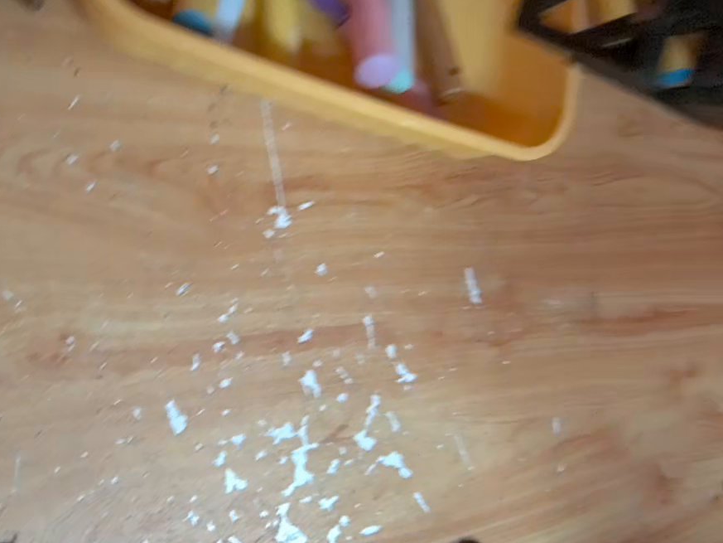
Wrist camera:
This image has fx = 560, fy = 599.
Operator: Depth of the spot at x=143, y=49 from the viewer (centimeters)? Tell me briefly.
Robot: 29.2 centimeters or so.
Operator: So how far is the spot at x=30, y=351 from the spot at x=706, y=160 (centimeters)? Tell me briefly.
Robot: Just about 67.6 centimeters.
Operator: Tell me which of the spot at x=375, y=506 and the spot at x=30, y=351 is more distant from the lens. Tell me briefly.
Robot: I think the spot at x=375, y=506.
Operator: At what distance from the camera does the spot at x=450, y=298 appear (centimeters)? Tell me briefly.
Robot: The depth is 46.3 centimeters.
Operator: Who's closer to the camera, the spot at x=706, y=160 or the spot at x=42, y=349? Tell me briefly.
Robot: The spot at x=42, y=349 sits closer.
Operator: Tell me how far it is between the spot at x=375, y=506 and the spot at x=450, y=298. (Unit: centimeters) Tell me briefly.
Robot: Approximately 15.6 centimeters.
